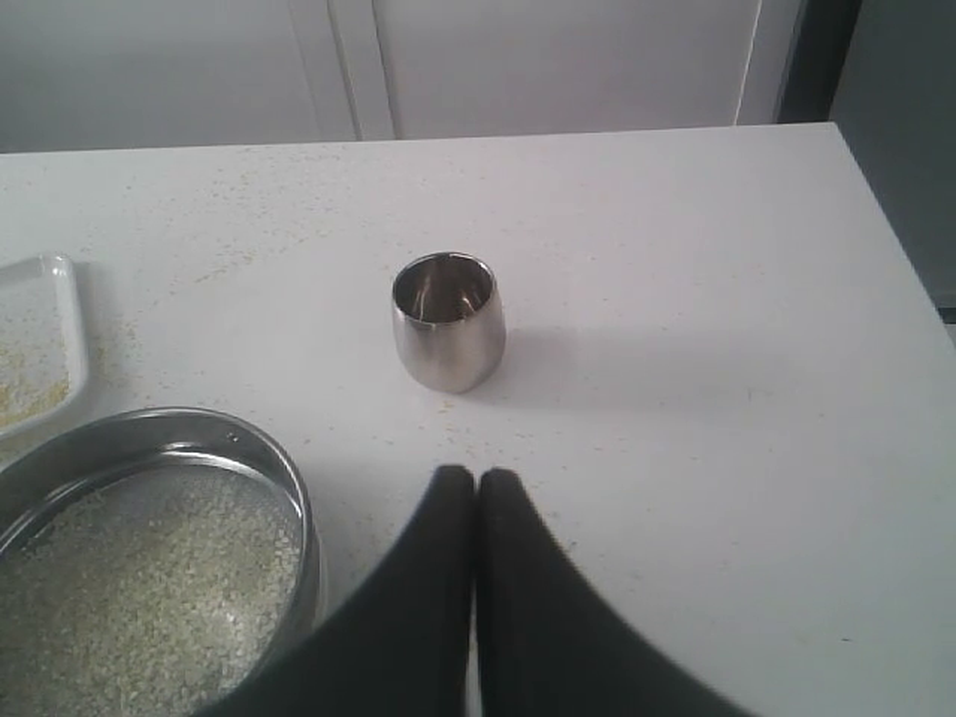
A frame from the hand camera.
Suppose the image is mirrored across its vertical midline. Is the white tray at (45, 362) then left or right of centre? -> right
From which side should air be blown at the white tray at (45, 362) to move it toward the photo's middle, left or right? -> left
